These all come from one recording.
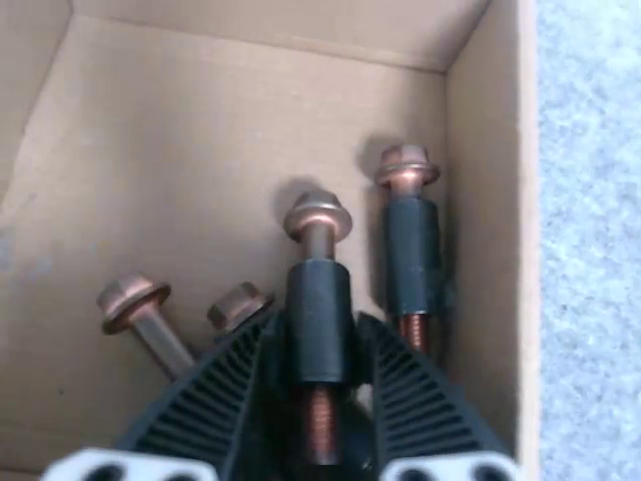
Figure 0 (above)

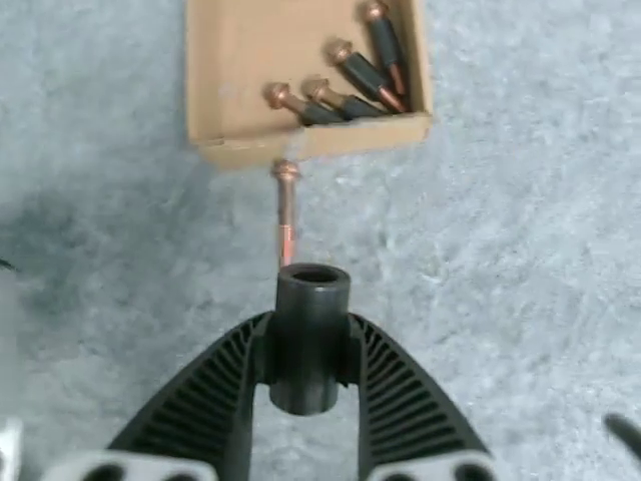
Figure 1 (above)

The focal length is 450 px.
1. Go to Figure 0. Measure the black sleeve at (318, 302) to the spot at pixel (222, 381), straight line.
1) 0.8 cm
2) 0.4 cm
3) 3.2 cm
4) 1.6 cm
3
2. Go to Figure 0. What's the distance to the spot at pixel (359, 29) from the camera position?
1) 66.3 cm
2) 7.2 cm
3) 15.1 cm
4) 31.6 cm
3
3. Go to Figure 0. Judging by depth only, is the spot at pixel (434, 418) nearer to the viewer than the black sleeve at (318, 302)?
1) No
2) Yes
2
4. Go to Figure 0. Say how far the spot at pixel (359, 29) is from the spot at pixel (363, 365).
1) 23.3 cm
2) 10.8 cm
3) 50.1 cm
2
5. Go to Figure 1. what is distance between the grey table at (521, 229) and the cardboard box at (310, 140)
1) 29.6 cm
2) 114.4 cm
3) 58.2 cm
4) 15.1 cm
4
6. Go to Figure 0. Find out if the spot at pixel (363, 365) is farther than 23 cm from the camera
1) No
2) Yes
1
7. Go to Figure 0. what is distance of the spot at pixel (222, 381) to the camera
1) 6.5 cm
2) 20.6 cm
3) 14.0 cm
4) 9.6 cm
4
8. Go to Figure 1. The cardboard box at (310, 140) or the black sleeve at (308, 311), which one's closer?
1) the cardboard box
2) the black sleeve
2
